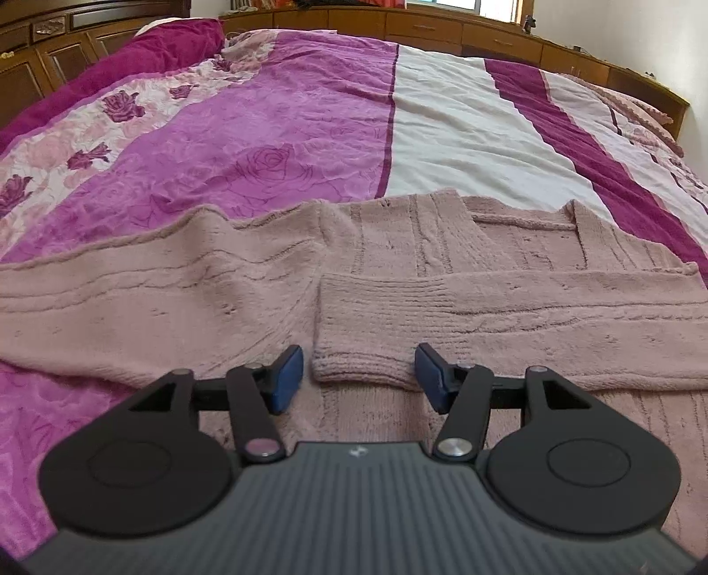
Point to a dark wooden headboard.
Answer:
(48, 53)

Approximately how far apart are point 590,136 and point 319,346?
0.76 metres

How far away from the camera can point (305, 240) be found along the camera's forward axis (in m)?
0.24

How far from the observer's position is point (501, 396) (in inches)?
3.62

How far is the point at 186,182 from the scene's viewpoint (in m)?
0.32

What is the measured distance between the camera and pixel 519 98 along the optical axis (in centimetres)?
70.2

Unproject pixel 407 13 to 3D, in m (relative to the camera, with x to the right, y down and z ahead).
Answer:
(0.326, -1.743, 1.701)

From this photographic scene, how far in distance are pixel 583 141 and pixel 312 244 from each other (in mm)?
647

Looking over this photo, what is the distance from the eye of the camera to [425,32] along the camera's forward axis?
177.2 centimetres

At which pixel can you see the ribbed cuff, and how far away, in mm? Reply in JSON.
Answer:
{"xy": [358, 367], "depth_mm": 166}

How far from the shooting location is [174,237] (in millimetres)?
231

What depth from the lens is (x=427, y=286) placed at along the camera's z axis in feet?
0.71

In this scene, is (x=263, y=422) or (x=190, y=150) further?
(x=190, y=150)

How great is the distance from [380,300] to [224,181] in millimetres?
222

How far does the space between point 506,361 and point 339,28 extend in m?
2.35

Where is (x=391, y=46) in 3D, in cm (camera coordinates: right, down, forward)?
(10.7, -74.7, 90.3)

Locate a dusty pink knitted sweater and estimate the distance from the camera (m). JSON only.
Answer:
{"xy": [424, 247], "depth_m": 0.247}

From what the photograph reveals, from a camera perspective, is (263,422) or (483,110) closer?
(263,422)

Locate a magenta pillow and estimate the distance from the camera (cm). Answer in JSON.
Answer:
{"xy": [146, 48], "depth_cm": 66.5}

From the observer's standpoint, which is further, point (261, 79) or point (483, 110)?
point (261, 79)

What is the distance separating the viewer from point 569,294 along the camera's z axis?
21.4cm

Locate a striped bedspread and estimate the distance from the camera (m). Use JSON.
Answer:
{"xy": [283, 132], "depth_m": 0.434}
